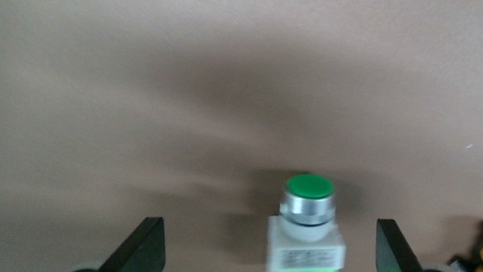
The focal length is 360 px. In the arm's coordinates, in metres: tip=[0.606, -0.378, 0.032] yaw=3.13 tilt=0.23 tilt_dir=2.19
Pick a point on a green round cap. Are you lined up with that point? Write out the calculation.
Green round cap: at (310, 186)
Spot straight below the gripper: (265, 182)
Offset right in the picture: about 0.023 m
Offset up in the picture: about 0.001 m
Picture right, in the arm's axes = (cos(yaw), sin(yaw)) = (cos(3.13), sin(3.13)) = (-1.000, 0.012)
Picture up, in the arm's axes = (-sin(yaw), cos(yaw)) = (-0.012, -1.000)
Move = offset right * picture right + offset up * picture up = 0.023 * (-1.000, 0.012) + 0.001 * (-0.012, -1.000) = (-0.023, -0.001) m
Target = tip + move = (0.606, -0.378) + (-0.023, -0.001) = (0.583, -0.379) m
Distance to move = sqrt((-0.023)^2 + (-0.001)^2) = 0.023 m
Lined up (within 0.02 m)? 0.023 >= 0.02, so no
